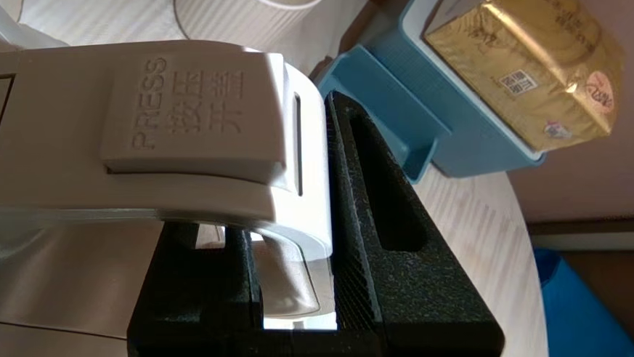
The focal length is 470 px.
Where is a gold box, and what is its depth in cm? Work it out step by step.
Pixel: (513, 32)
Opposite edges: (485, 100), (582, 6)
Apparent size = sqrt((582 - 485)^2 + (100 - 6)^2) = 135 px
Actual size ≈ 9.8 cm
Distance = focal length * actual size / apparent size = 470 * 9.8 / 135 = 34.1 cm
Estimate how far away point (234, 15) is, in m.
0.324
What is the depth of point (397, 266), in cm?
7.5
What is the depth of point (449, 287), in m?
0.072
